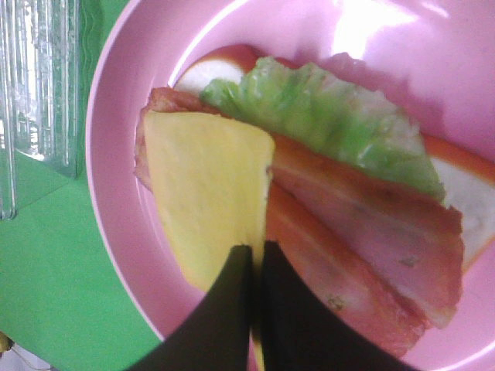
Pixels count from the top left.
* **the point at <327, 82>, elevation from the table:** 2.1 cm
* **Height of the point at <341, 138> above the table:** 2.6 cm
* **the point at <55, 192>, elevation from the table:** 0.0 cm
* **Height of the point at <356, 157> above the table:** 2.8 cm
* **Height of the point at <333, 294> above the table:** 3.2 cm
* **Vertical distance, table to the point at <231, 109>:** 2.5 cm
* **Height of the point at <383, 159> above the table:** 2.7 cm
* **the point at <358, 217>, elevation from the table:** 3.1 cm
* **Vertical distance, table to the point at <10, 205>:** 4.6 cm
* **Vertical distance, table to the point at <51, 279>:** 0.0 cm
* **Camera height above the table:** 15.2 cm
